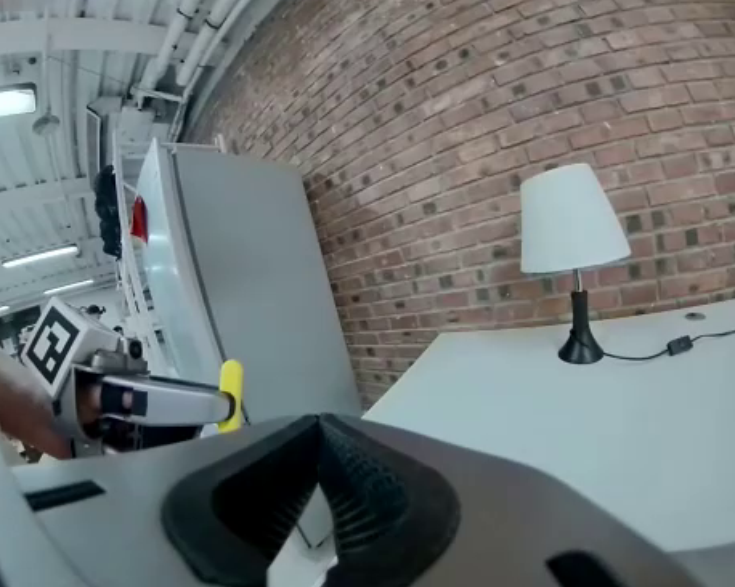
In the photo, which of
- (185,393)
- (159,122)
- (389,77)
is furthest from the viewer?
(159,122)

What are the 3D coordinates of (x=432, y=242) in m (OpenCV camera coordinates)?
(0.210, -0.161, 0.777)

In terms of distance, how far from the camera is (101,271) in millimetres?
3809

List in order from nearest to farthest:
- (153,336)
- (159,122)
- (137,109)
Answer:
(153,336) → (137,109) → (159,122)

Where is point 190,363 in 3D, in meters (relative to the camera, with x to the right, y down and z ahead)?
(-0.549, 0.222, 0.618)

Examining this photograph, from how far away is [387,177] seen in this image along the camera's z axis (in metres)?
0.80

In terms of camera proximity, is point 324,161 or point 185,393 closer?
point 185,393

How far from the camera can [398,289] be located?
88.2 centimetres

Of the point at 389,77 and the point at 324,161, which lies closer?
the point at 389,77

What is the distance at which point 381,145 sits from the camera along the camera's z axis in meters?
0.78

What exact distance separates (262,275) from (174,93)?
1.74 meters

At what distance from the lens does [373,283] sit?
93.3 centimetres

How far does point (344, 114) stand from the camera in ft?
2.66

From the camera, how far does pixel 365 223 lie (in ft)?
2.92

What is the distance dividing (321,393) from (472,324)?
575mm

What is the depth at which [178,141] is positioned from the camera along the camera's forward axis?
1.53 meters

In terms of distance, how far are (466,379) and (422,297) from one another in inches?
14.73

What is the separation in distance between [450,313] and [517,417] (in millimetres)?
470

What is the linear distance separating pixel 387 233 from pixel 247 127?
1.06 meters

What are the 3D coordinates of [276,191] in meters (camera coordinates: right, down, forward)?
(-0.317, -0.372, 0.796)

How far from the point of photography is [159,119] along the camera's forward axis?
1234 millimetres

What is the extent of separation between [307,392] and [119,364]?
70.5 cm
